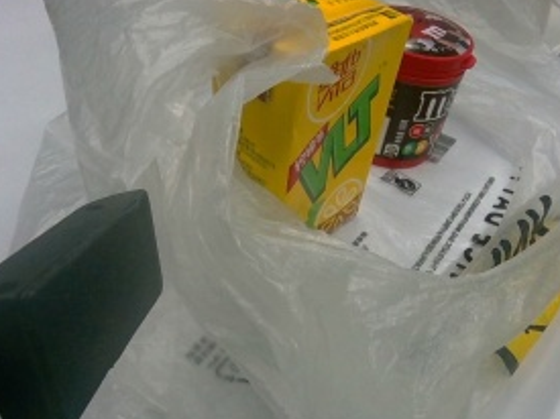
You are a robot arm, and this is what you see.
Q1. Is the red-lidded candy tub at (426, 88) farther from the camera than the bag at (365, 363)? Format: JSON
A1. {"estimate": true}

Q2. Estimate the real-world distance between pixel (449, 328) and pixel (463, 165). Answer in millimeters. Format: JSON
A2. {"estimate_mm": 186}

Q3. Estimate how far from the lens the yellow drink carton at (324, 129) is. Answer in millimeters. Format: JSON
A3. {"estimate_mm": 165}

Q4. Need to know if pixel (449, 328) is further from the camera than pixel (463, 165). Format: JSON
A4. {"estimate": false}

